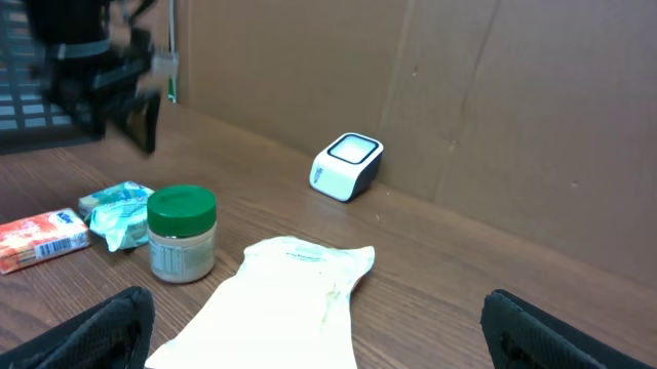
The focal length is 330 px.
Which of these two is farther away from the gripper's fingertips: the white pouch or the orange Kleenex tissue pack? Answer: orange Kleenex tissue pack
to line up with the green lid, should the gripper go left or right? Answer: left
